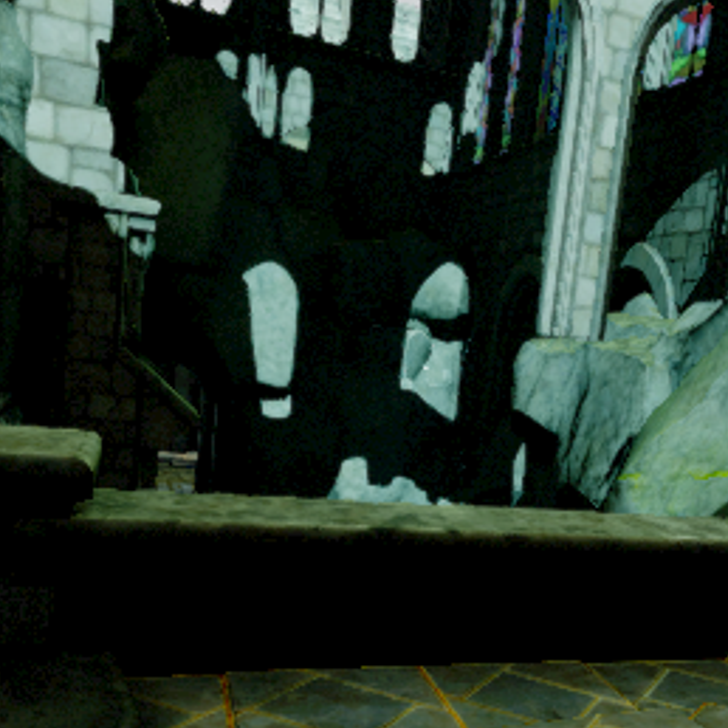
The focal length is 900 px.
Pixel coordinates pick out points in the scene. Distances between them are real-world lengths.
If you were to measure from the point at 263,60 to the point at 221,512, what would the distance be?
2435 centimetres

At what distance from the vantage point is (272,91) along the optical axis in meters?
27.3

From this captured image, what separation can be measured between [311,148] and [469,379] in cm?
829

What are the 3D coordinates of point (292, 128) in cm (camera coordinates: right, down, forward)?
(-162, -634, 2739)

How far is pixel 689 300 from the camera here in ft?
46.3

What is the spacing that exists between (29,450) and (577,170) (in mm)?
9336

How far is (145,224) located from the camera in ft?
35.9

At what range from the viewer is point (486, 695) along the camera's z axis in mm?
4095

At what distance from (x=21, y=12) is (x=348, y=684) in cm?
875

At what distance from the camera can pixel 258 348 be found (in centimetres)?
2420

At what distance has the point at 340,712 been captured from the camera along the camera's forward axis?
3850 mm

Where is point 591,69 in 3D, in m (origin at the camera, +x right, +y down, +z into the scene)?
(3.02, -3.74, 11.89)

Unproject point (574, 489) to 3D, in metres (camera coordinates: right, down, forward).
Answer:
(2.61, 1.55, 10.72)

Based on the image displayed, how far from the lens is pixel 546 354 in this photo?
1144cm

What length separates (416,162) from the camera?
28.2 m

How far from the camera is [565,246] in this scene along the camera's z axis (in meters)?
12.0
